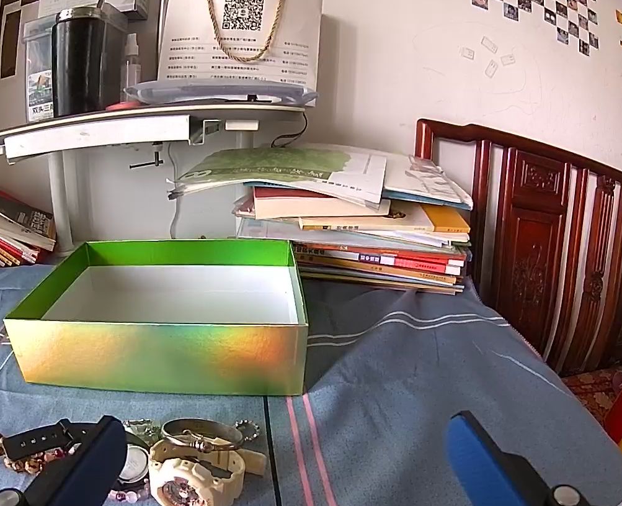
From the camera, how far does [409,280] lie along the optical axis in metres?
0.52

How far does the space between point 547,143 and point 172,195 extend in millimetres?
814

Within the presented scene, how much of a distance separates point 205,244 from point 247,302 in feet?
0.29

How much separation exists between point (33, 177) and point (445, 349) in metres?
0.79

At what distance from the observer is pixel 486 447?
0.08m

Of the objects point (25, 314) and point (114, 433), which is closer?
point (114, 433)

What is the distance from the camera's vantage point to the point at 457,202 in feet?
1.46

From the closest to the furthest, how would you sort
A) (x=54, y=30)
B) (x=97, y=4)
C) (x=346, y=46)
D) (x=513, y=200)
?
(x=54, y=30) → (x=97, y=4) → (x=346, y=46) → (x=513, y=200)

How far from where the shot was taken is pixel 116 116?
37.0 centimetres

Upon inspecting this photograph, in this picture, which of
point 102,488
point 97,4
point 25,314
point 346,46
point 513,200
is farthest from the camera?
point 513,200

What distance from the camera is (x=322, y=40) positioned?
631 millimetres

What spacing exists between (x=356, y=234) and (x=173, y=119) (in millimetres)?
262

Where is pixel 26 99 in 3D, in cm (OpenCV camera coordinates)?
(-43.2, -26.3, 44.2)

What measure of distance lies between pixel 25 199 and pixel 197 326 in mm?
633

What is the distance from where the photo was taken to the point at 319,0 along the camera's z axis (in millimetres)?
517

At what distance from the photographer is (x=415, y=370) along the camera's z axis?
14.13 inches

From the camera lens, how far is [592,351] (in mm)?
909

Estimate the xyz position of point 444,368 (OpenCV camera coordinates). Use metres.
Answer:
(0.140, 0.115, 0.365)

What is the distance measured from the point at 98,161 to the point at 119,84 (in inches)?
8.33

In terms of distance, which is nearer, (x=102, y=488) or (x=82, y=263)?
(x=102, y=488)

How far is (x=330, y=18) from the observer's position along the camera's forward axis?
0.62 meters

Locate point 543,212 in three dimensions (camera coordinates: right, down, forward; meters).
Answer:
(0.543, -0.112, 0.775)

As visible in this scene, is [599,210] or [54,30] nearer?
[54,30]
